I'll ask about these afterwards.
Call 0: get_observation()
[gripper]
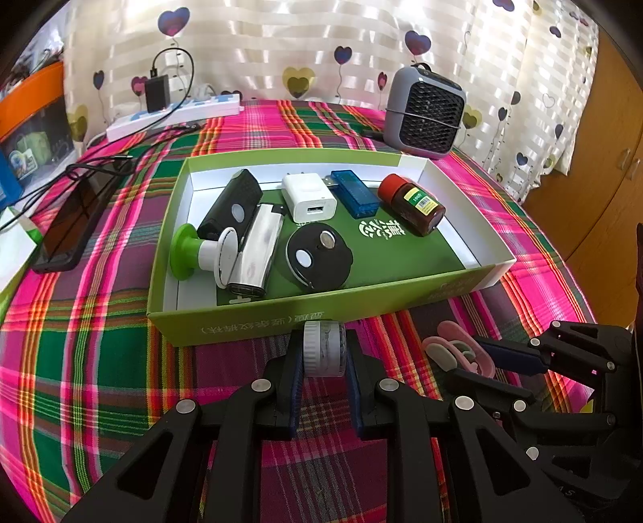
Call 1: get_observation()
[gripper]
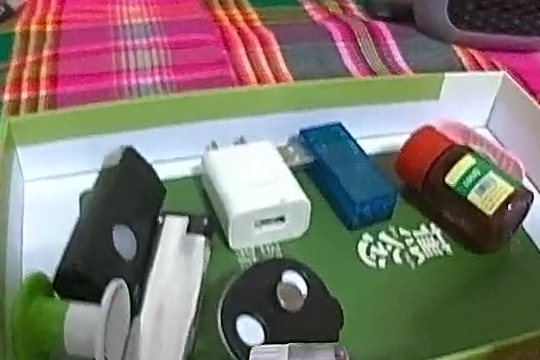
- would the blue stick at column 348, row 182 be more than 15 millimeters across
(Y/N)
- Y.
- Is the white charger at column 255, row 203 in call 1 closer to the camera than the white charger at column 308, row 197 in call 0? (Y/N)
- N.
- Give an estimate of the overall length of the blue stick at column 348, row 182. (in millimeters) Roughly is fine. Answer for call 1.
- 55 millimeters.
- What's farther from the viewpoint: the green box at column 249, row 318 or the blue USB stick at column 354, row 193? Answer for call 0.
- The blue USB stick.
